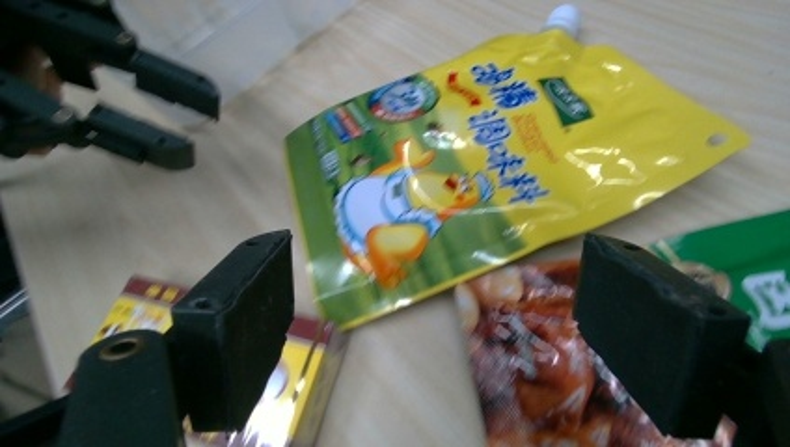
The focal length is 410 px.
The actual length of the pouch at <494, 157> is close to twenty centimetres.
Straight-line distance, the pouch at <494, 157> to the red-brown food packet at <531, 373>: ten centimetres.
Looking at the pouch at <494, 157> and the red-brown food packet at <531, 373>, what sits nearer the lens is the red-brown food packet.
